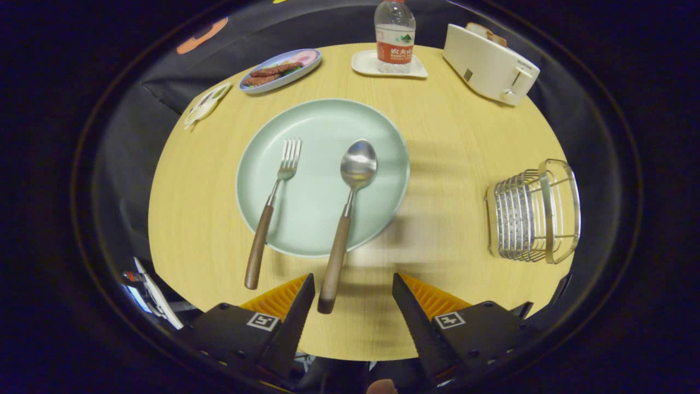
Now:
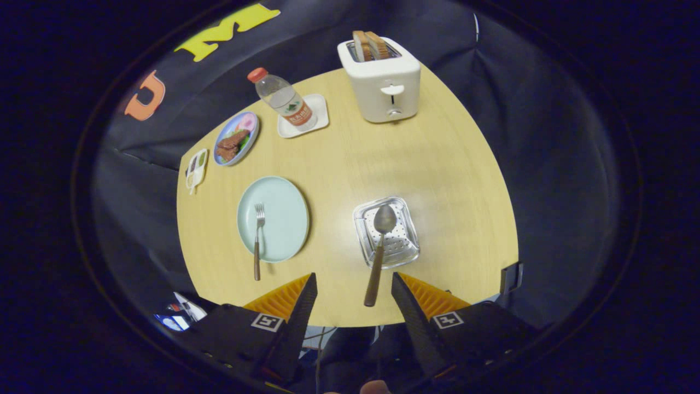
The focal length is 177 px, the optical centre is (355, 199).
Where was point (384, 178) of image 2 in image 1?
[501, 153]
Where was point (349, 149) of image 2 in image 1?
[458, 108]
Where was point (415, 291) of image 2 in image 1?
on the gripper
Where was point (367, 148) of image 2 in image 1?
[478, 115]
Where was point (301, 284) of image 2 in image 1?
on the gripper
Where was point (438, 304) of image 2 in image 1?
on the gripper
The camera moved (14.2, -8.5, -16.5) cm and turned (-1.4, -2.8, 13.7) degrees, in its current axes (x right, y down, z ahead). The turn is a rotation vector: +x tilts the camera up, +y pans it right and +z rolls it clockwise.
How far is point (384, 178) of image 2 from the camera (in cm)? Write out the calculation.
Match in image 1: (501, 153)
Lens distortion: too large to triangulate
Estimated depth ≈ 33.5 cm
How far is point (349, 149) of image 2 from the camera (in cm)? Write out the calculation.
Match in image 1: (458, 108)
Lens distortion: too large to triangulate
Estimated depth ≈ 36.1 cm
